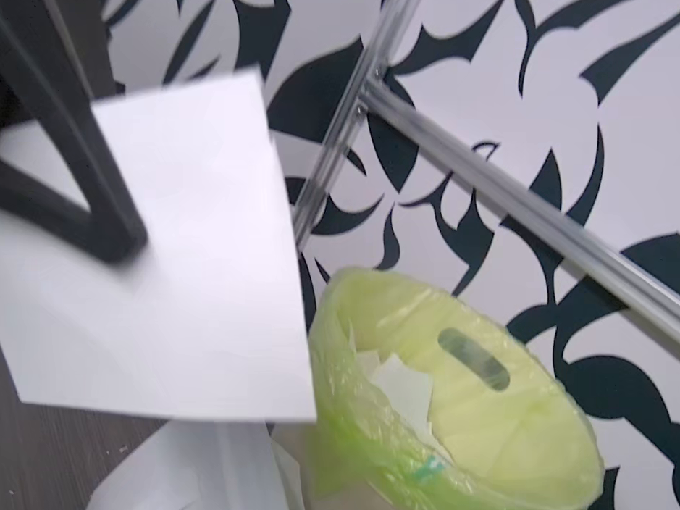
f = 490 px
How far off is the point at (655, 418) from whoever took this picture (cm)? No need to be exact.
Looking through the camera, the point at (655, 418) is about 51 cm away.
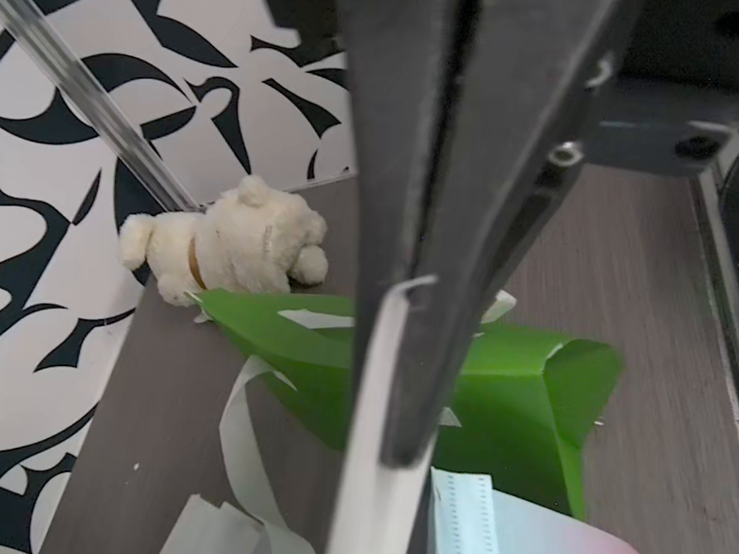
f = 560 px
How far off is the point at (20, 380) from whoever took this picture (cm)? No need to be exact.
Looking through the camera, the point at (20, 380) is about 66 cm away.
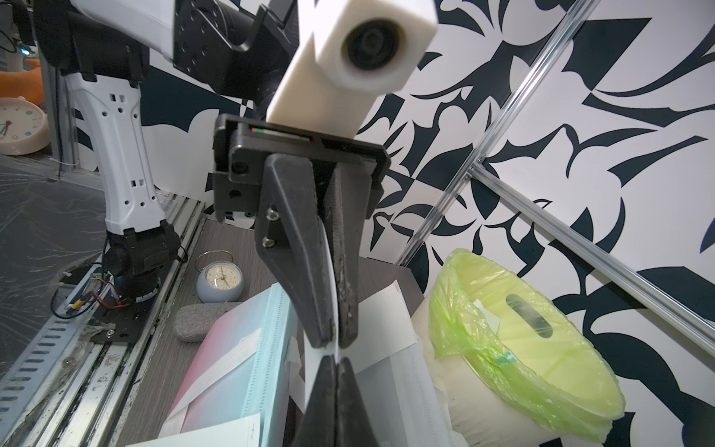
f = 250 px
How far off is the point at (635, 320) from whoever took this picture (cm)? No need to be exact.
Looking through the camera, the point at (635, 320) is about 44 cm away.
